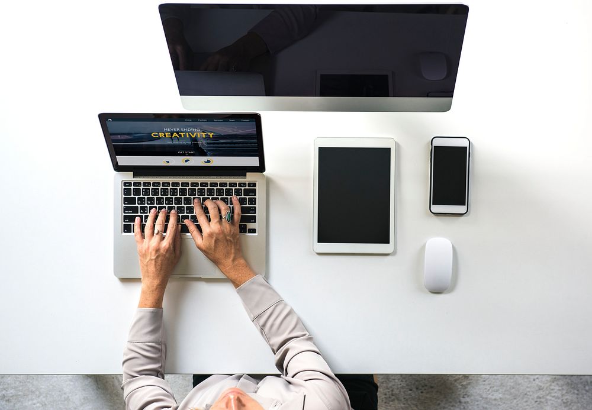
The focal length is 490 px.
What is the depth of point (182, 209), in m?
1.02
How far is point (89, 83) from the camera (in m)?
1.03
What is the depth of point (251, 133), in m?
0.92
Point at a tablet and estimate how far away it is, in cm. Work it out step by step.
Position in the image: (354, 196)
Opposite edges: (353, 252), (355, 138)
Span in the image = √((355 - 353)² + (252 - 138)²) = 114 px
Physical span ≈ 24.0 cm
Distance = focal length × physical span / span in the image = 490 × 24.0 / 114 = 103.2 cm
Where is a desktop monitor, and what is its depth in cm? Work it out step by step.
Position in the image: (315, 55)
Opposite edges: (170, 55), (459, 58)
Span in the image = √((459 - 170)² + (58 - 55)²) = 289 px
Physical span ≈ 50.1 cm
Distance = focal length × physical span / span in the image = 490 × 50.1 / 289 = 84.9 cm
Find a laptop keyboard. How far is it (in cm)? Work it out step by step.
Position in the image: (184, 201)
Opposite edges: (122, 201), (256, 201)
Span in the image = 256 - 122 = 134 px
Physical span ≈ 27.9 cm
Distance = focal length × physical span / span in the image = 490 × 27.9 / 134 = 102.0 cm
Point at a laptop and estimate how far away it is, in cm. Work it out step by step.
Position in the image: (184, 178)
Opposite edges: (111, 158), (266, 204)
Span in the image = √((266 - 111)² + (204 - 158)²) = 162 px
Physical span ≈ 33.3 cm
Distance = focal length × physical span / span in the image = 490 × 33.3 / 162 = 100.7 cm
